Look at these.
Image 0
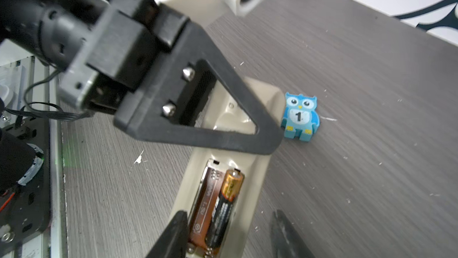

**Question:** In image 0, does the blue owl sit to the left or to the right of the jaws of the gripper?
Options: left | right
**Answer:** right

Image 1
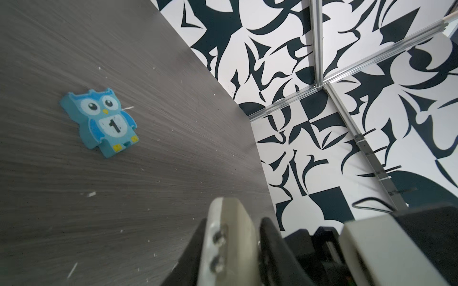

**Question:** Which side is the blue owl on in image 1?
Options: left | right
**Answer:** left

